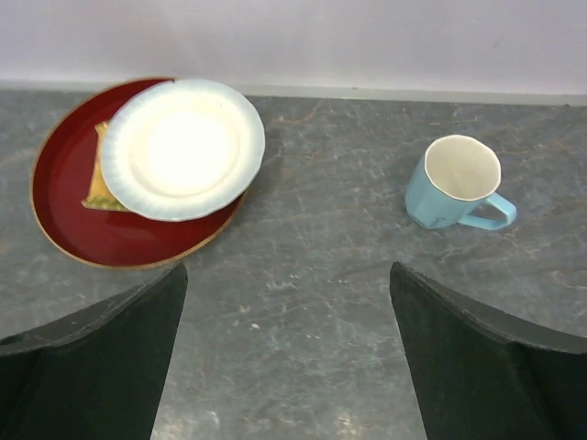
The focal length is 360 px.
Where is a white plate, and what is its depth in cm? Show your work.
Pixel: (182, 151)
Opposite edges: (101, 150), (263, 150)
Size in the image = 263 - 101 = 162 px
Actual size ≈ 20.5 cm
Distance = focal length × actual size / size in the image = 360 × 20.5 / 162 = 45.6 cm
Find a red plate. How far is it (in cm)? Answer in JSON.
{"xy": [105, 238], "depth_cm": 46.8}
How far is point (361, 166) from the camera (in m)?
0.514
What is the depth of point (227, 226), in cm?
47.7
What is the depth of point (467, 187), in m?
0.400
